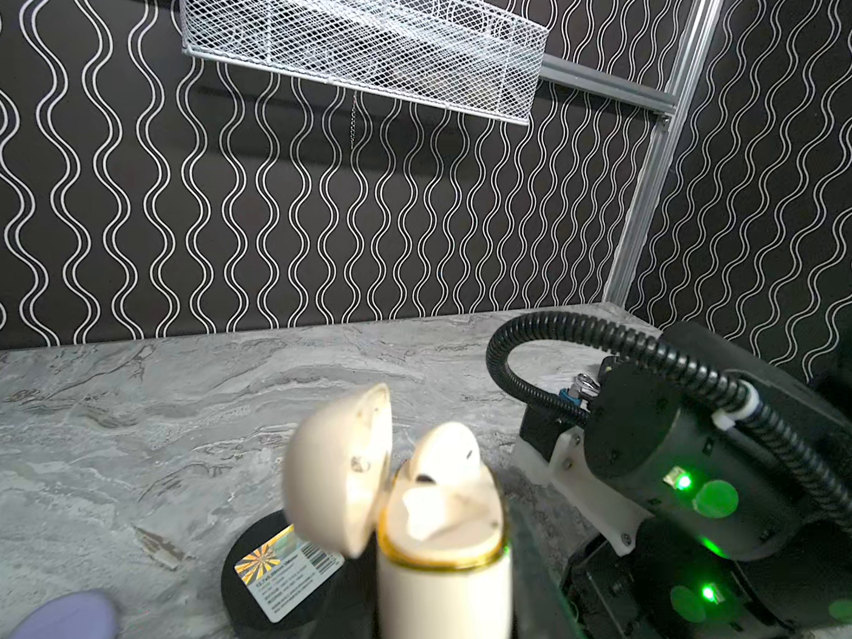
<question>What's the depth to the lid? Answer in a sentence.</question>
<answer>That's 0.070 m.</answer>
<question>how wide would u say the lid is
Answer in a sentence.</question>
<answer>It's about 0.019 m across.</answer>
<question>The lid @ (340, 470) to the cream case @ (445, 604), how far? Answer in a sentence.</question>
<answer>The distance is about 0.026 m.</answer>
